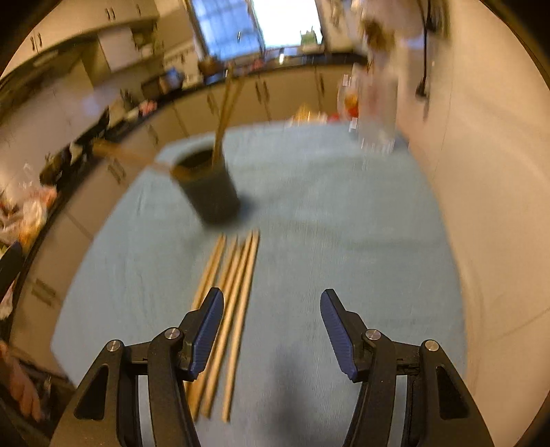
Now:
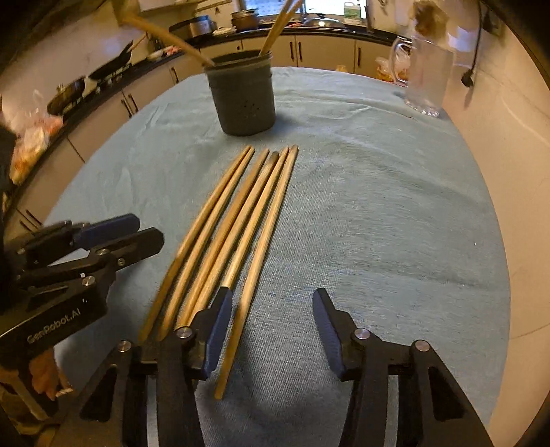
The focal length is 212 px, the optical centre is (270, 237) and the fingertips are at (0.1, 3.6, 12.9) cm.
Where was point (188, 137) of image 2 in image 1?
[174, 225]
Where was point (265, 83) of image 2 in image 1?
[224, 179]
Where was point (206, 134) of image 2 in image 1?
[187, 222]
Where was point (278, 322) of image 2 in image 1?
[258, 374]
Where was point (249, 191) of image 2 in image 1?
[226, 280]
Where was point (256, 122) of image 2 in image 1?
[225, 210]
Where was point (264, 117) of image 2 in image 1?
[230, 205]
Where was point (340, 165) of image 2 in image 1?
[295, 243]
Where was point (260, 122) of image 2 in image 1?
[227, 209]
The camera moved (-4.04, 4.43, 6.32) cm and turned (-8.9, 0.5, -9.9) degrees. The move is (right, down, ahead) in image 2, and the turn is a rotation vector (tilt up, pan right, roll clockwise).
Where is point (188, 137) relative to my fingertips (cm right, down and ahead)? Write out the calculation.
Same point in image 1: (174, 225)
Lens distortion: too large to triangulate
Depth by eye ≈ 25.7 cm
Right of the camera ≈ -11.5 cm
Down from the camera ≈ -14.1 cm
Offset = (right, down, depth) - fingertips = (-11.5, -14.1, 25.7) - (0.1, 3.6, 12.9) = (-11.6, -17.7, 12.8) cm
Between the fingers? no
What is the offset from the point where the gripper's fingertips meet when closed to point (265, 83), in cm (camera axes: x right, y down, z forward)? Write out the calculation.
Same point in image 1: (224, 179)
Lens distortion: too large to triangulate
Depth by eye ≈ 19.2 cm
Right of the camera ≈ -0.6 cm
Down from the camera ≈ -17.4 cm
Offset = (right, down, depth) - fingertips = (-0.6, -17.4, 19.2) - (0.1, 3.6, 12.9) = (-0.7, -21.0, 6.3) cm
Between the fingers? no
